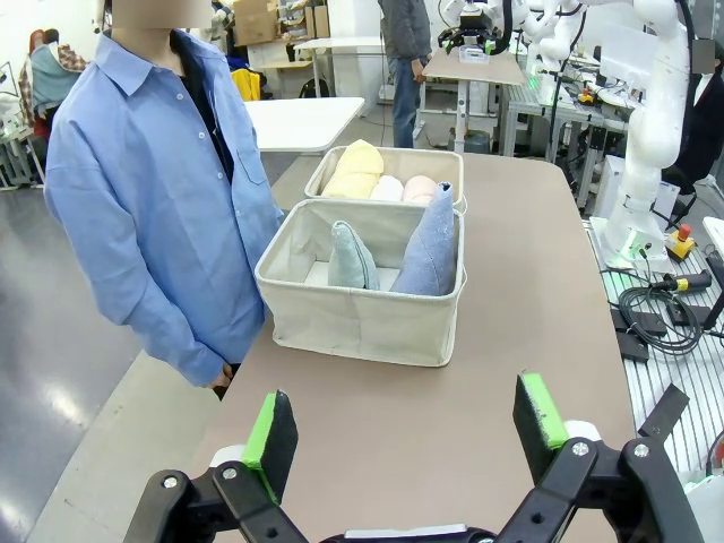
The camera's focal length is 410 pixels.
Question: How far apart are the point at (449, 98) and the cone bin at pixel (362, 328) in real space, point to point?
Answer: ~469.0 centimetres

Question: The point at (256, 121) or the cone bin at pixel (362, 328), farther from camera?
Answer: Farther: the point at (256, 121)

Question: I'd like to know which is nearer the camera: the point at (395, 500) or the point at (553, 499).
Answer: The point at (553, 499) sits closer.

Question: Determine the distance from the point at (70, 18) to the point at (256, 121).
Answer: roughly 329.7 centimetres

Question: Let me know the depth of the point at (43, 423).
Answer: It's about 141.8 centimetres away.

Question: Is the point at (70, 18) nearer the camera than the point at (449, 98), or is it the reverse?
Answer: The point at (70, 18), by the look of it.

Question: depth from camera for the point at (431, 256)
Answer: About 58.3 centimetres.

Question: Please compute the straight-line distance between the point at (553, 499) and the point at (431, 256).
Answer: Around 51.9 centimetres, point to point.

